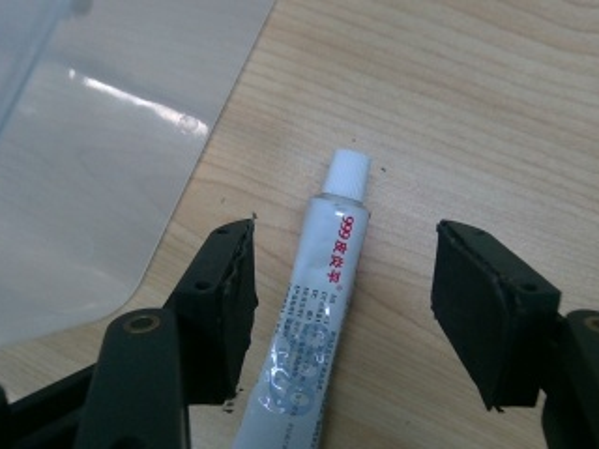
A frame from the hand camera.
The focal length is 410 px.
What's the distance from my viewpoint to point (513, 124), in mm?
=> About 148 mm.
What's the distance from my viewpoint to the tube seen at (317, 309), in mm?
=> About 133 mm.
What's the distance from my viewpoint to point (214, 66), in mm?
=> About 160 mm.
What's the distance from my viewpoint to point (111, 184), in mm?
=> About 159 mm.
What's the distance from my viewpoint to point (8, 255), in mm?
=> About 160 mm.
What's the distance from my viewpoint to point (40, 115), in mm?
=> About 165 mm.
